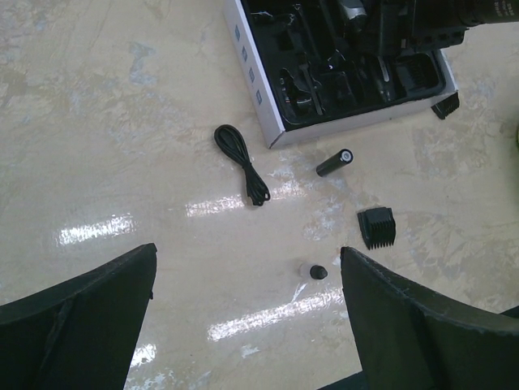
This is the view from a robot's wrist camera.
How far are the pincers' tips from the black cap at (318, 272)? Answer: Approximately 9 in.
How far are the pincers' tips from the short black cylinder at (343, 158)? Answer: Approximately 10 in.
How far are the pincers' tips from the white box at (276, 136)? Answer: Approximately 10 in.
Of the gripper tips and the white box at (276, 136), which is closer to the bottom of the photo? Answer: The gripper tips.
